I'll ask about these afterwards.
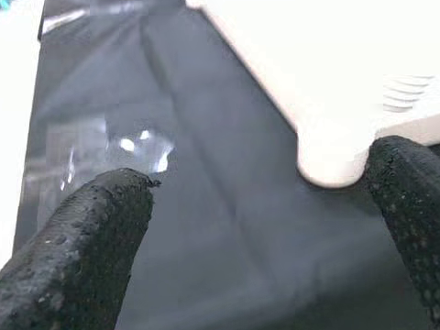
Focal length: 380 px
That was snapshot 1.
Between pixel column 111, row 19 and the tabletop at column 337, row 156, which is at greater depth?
pixel column 111, row 19

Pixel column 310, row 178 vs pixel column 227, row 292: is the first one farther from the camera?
Yes

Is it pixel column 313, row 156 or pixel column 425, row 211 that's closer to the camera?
pixel column 425, row 211

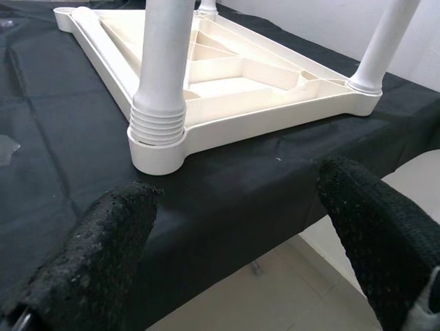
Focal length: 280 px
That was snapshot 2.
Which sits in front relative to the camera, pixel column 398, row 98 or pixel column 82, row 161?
pixel column 82, row 161

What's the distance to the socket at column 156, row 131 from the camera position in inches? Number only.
9.4

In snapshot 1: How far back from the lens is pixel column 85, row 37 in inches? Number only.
21.9

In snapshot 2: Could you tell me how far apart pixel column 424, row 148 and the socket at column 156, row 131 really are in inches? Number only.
21.9

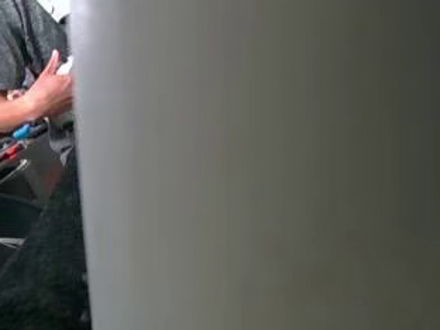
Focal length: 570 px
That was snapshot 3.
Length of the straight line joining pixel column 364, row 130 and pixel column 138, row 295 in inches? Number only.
1.2

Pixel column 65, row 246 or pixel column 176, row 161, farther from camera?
pixel column 65, row 246

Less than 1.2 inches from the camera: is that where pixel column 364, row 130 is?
No

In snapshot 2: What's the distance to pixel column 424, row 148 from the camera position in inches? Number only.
21.8

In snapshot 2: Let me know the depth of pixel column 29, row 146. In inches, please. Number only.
11.1

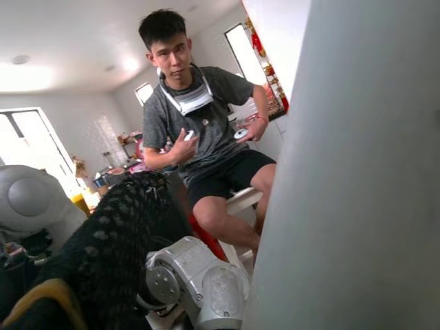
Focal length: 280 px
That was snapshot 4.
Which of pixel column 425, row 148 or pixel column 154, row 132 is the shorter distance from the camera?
pixel column 425, row 148

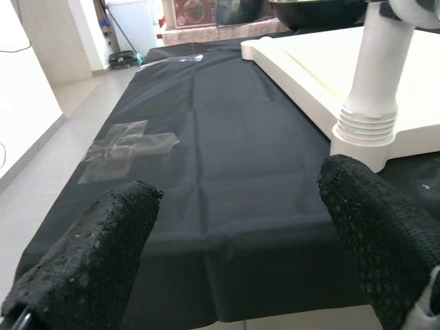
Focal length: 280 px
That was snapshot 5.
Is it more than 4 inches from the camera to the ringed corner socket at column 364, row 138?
Yes

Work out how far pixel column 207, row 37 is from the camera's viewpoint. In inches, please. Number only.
45.7

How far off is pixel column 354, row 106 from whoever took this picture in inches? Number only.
8.8

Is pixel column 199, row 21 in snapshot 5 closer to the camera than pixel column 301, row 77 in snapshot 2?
No

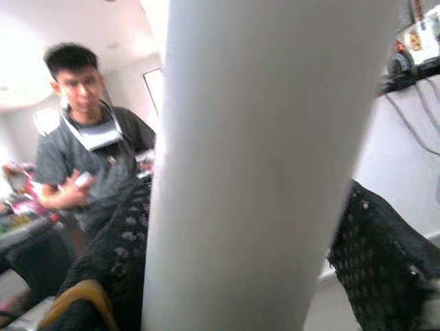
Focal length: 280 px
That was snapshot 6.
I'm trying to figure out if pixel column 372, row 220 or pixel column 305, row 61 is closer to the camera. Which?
pixel column 305, row 61

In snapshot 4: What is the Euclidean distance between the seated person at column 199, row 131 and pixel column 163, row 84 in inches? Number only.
10.7

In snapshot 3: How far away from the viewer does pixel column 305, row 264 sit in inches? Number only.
2.1

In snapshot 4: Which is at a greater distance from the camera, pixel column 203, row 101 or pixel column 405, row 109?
pixel column 203, row 101

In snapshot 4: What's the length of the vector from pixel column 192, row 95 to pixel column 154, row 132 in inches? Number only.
9.7

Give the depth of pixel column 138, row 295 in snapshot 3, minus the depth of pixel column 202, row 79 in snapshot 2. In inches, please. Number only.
-15.1

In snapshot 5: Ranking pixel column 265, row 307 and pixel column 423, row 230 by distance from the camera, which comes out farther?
pixel column 265, row 307

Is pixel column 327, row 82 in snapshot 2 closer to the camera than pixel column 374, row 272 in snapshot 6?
No

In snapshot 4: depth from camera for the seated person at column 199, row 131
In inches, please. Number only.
52.6

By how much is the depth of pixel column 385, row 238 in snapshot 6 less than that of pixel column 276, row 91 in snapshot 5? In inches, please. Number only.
15.9

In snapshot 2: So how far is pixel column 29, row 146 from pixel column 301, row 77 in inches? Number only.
14.8

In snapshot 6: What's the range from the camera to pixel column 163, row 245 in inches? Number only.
2.2

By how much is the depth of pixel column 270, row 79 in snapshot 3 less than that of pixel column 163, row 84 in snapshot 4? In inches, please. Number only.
49.6

